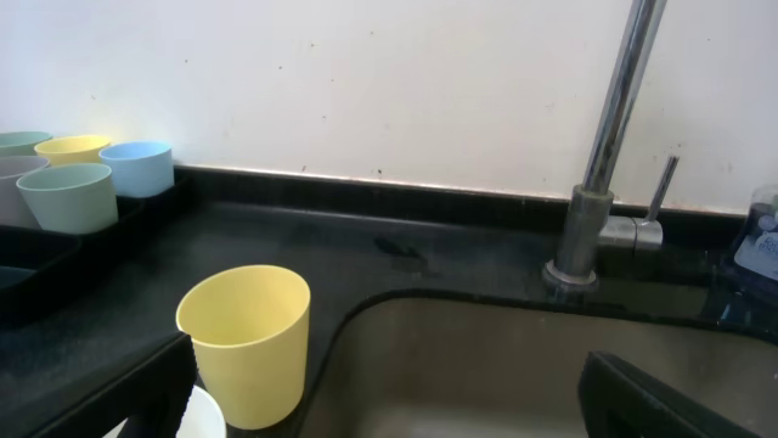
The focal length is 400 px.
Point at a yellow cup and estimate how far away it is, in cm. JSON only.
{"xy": [241, 314], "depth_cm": 27.2}
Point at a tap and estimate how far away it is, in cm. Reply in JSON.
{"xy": [592, 229], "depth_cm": 37.5}
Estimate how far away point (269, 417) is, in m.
0.25
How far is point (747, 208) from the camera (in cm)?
46.5
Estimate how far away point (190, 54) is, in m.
0.48
